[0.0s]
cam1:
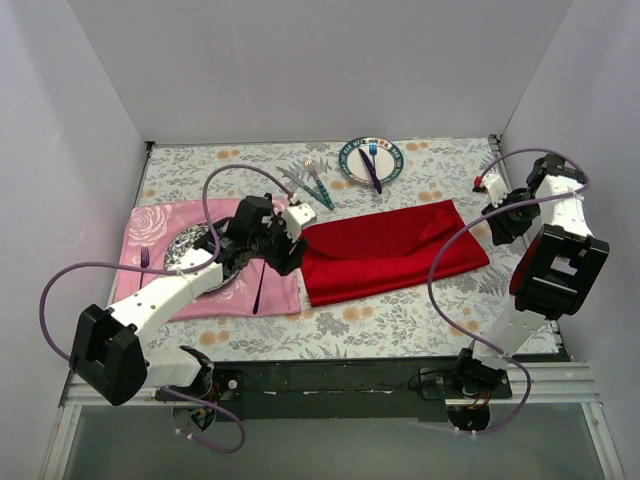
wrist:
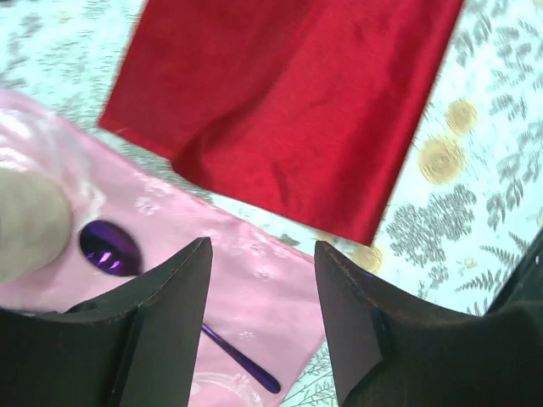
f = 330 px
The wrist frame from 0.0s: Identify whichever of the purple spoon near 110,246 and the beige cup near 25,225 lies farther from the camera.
The purple spoon.

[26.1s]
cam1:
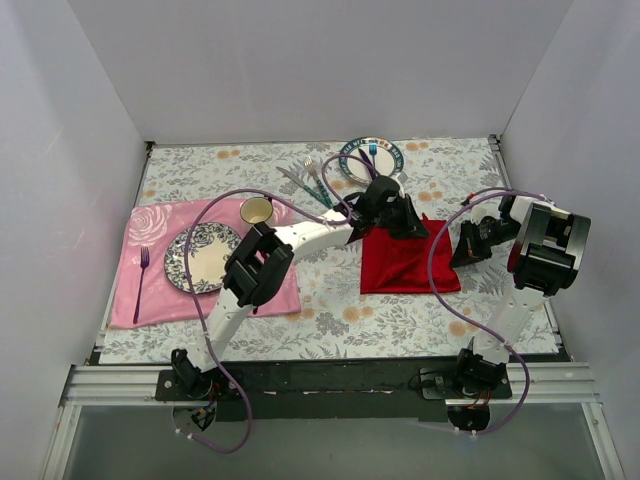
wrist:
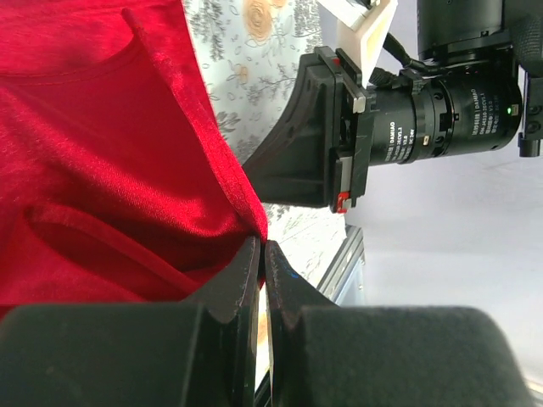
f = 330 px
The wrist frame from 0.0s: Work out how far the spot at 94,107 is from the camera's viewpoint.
10.9 inches.

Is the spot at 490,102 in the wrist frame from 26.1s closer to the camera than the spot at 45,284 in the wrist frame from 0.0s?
Yes.

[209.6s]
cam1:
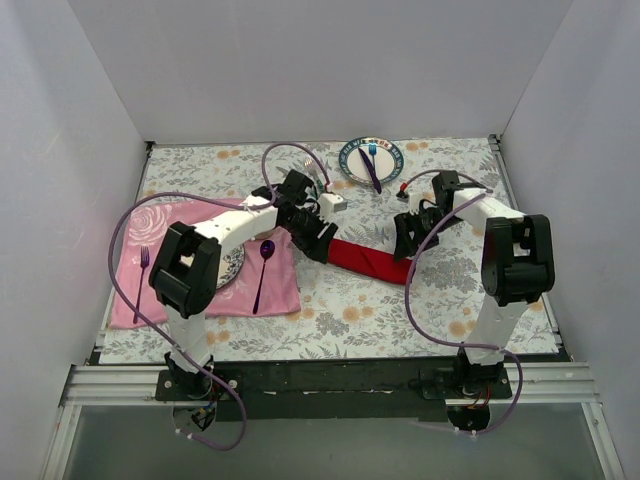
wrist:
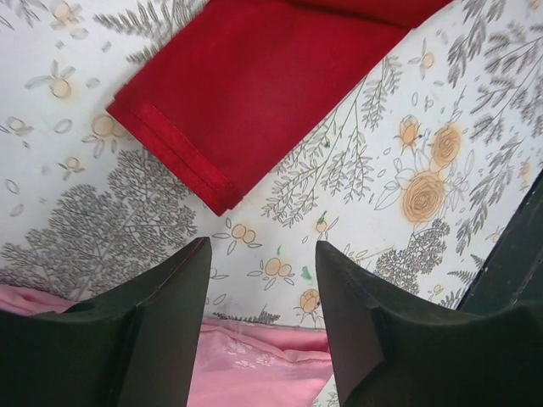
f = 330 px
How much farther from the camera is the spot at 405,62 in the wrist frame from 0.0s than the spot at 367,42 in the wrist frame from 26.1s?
3.8 inches.

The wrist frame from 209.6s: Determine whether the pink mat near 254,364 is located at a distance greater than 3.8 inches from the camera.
Yes.

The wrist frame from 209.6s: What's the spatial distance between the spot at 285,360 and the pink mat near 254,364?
0.8 inches.

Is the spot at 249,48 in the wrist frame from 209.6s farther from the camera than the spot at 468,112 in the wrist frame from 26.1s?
No.

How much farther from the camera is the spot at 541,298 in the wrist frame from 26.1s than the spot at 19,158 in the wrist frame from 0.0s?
8.1 inches.

